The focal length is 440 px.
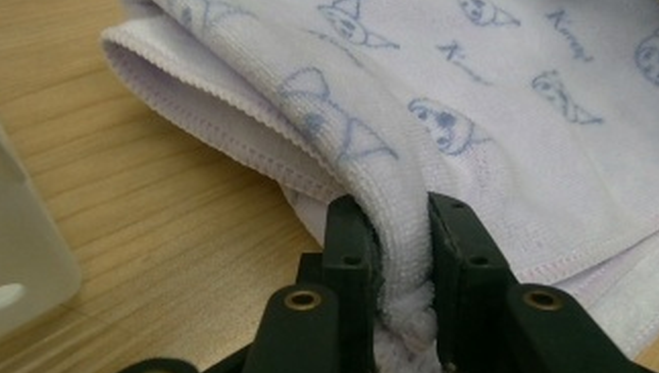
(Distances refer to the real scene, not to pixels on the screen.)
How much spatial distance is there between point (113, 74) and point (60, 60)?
1.8 centimetres

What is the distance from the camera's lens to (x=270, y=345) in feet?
0.20

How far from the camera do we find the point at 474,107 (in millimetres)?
143

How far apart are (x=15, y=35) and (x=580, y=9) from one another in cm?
21.8

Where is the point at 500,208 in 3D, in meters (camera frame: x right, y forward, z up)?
(0.044, 0.111, -0.006)

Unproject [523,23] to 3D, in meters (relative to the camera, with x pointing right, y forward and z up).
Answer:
(0.079, 0.178, 0.066)

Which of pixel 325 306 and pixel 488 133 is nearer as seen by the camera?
pixel 325 306

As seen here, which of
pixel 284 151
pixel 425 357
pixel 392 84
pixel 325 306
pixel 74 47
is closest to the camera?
pixel 325 306

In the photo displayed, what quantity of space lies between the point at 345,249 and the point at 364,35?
0.10 m

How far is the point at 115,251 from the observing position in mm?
126

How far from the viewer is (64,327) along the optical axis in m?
0.11

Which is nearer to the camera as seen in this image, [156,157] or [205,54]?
[205,54]

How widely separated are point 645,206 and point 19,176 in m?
0.16

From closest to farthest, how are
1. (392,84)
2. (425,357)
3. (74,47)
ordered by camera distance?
(425,357) → (392,84) → (74,47)

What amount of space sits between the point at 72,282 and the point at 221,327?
38mm

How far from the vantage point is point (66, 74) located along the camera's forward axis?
15.5 cm

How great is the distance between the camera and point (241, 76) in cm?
10.2

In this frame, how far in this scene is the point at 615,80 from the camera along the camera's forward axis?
0.17 metres

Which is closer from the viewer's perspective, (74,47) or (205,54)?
(205,54)

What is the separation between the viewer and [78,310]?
11.6 cm

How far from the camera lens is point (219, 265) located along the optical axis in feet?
0.42

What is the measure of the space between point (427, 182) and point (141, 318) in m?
0.08

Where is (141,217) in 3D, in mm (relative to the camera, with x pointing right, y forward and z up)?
(-55, 133, -9)
